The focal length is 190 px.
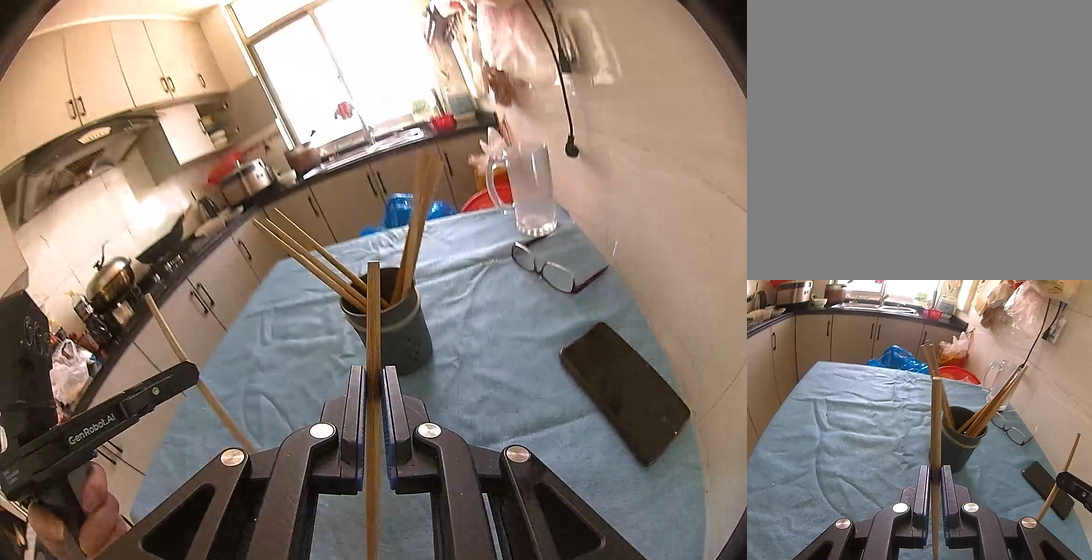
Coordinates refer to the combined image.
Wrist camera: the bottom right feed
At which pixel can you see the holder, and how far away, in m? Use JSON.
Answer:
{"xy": [963, 445], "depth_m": 0.286}

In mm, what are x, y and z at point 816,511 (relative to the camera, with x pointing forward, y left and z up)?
(219, 154, -131)

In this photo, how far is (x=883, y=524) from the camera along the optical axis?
66 mm

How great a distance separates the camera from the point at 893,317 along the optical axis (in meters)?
1.273

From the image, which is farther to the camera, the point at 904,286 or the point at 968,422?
the point at 904,286

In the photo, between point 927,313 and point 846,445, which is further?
point 927,313

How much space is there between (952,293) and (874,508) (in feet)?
6.183

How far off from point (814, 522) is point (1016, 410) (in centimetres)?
83.6

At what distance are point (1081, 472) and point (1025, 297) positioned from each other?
2.314ft

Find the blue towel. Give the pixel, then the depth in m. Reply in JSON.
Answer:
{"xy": [846, 433], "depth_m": 0.353}

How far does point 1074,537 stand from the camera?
0.237 meters

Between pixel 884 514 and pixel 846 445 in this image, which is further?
pixel 846 445

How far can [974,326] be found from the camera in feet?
4.018

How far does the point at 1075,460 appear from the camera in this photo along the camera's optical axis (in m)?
0.436

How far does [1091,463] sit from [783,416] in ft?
2.744

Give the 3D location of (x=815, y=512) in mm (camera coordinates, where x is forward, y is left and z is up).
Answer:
(217, 155, -132)

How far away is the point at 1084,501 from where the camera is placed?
11.1 centimetres

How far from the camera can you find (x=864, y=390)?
1.579 feet

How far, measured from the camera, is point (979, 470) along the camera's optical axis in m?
0.358
